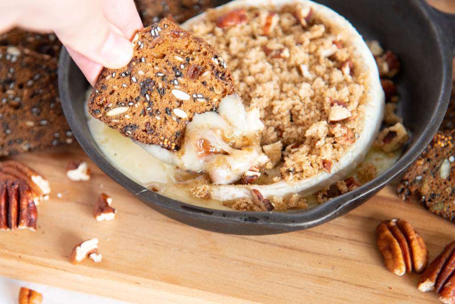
Prompt: Along the viewing direction, how far away is the nut piece on board at x=401, y=247?
Options: 57 cm | 28 cm
Response: 28 cm

Prompt: distance from the seeded cracker at x=162, y=86 to the nut piece on board at x=401, y=247?
Options: 12 cm | 24 cm | 47 cm
Response: 12 cm

Prompt: Would you mind estimating how wide the nut piece on board at x=401, y=247 is (cm)? No need to be exact.
Response: 2 cm.

Prompt: Any idea how wide the seeded cracker at x=162, y=86 is?
Options: 2 cm | 4 cm | 1 cm
Response: 4 cm

Prompt: Report the depth value at the seeded cracker at x=162, y=86.
Options: 53 cm | 27 cm
Response: 27 cm

